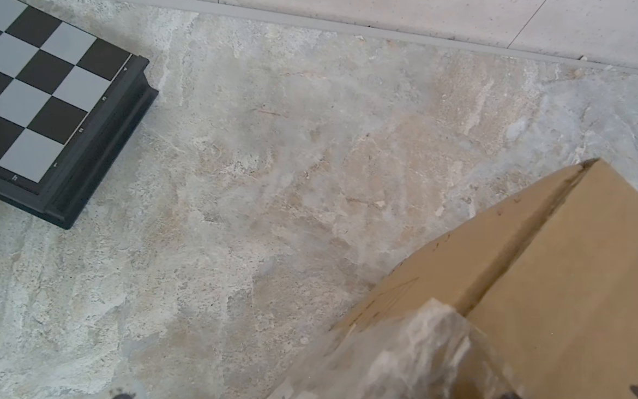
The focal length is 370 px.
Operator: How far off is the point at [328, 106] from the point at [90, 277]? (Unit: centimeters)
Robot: It comes to 22.8 centimeters.
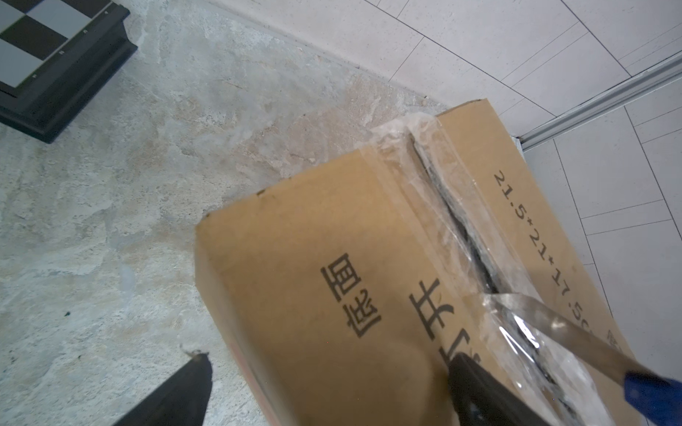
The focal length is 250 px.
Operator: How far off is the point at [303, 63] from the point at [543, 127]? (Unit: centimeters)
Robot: It comes to 64.4 centimeters.
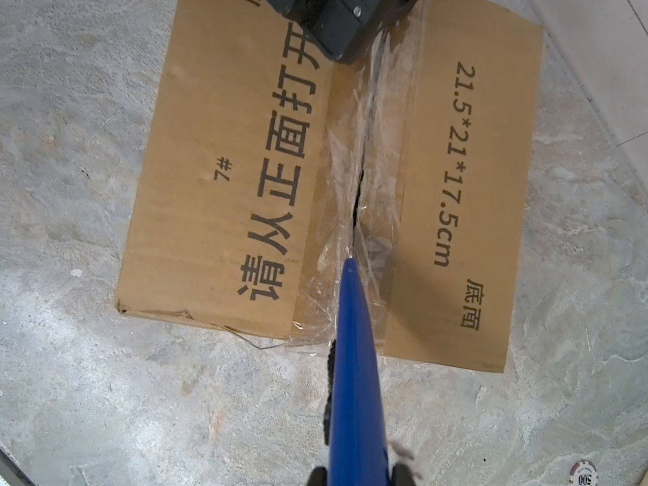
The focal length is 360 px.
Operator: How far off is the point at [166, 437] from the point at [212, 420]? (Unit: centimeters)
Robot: It comes to 4.1 centimeters.
